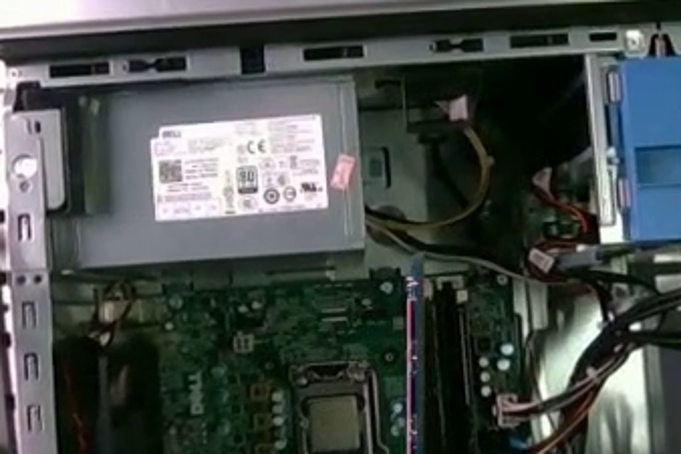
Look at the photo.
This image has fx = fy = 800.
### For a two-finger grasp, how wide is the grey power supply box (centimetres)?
7.9 centimeters

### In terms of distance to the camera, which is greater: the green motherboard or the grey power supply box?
The green motherboard

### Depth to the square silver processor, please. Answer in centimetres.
49.1 centimeters

